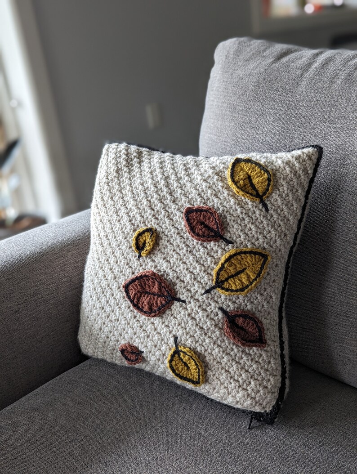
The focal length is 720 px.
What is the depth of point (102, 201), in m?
1.273
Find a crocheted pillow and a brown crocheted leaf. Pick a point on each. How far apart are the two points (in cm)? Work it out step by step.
Crocheted pillow: at (196, 269), depth: about 114.6 cm
Brown crocheted leaf: at (149, 293), depth: about 117.8 cm
Difference in the image plane: about 8.6 cm
Depth difference = 117.8 - 114.6 = 3.2 cm
Straight-line distance = sqrt(difference in the image plane^2 + depth difference^2) = sqrt(8.6^2 + 3.2^2) = 9.2 cm
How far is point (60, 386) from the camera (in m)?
1.296
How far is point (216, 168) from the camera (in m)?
1.175
